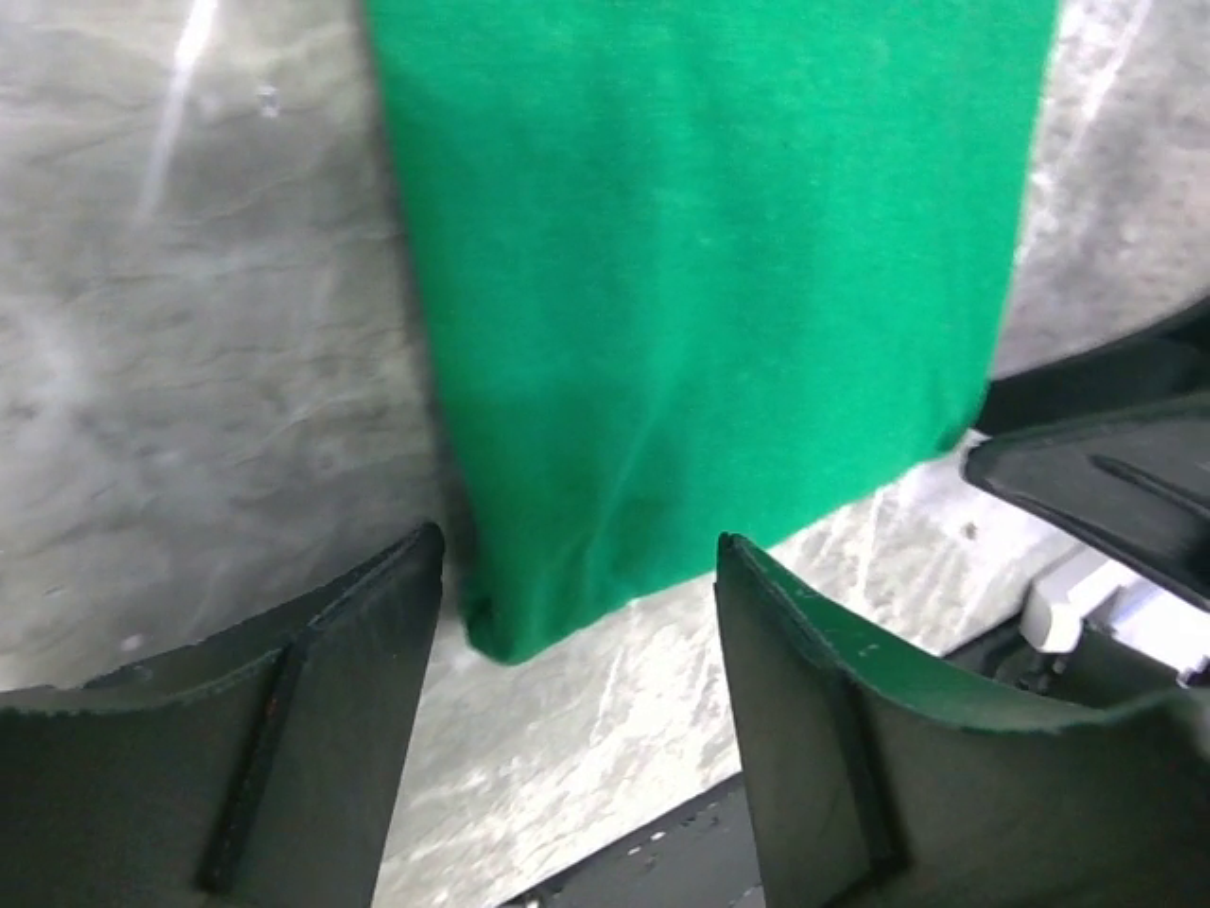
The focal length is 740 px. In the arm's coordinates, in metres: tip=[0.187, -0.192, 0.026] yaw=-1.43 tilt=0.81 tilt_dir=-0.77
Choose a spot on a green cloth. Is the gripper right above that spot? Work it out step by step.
Green cloth: pixel (711, 227)
Spot straight below the gripper: (544, 527)
Error right in the picture ≈ 0.048 m
Error up in the picture ≈ 0.058 m
Picture right, in the arm's axes = (cos(yaw), sin(yaw)) = (cos(-1.43), sin(-1.43)) = (0.140, -0.990)
Picture up, in the arm's axes = (-sin(yaw), cos(yaw)) = (0.990, 0.140)
Move = error right × picture right + error up × picture up = 0.048 × (0.140, -0.990) + 0.058 × (0.990, 0.140) = (0.064, -0.039) m
New position = tip + move = (0.187, -0.192) + (0.064, -0.039) = (0.251, -0.231) m
Distance to move = √(0.064² + (-0.039)²) = 0.075 m
Lined up (within 0.02 m)? 0.075 ≥ 0.02, so no
